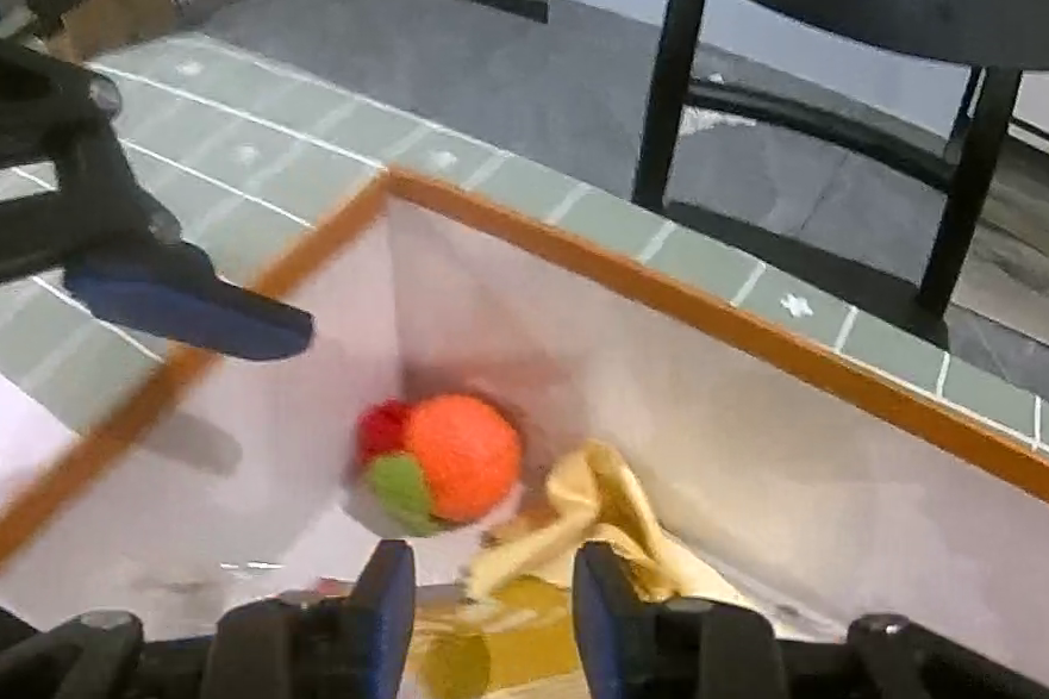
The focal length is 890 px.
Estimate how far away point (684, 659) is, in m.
0.092
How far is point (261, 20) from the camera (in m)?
2.027
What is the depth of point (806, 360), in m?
0.211
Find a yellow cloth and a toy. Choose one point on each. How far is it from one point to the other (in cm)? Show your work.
Yellow cloth: pixel (599, 501), depth ~ 27.6 cm
Toy: pixel (447, 459), depth ~ 28.0 cm
Gap across the image ~ 5.0 cm
Depth gap = 28.0 - 27.6 = 0.4 cm
Total distance = sqrt(gap across the image**2 + depth gap**2) = sqrt(5.0**2 + 0.4**2) = 5.0 cm
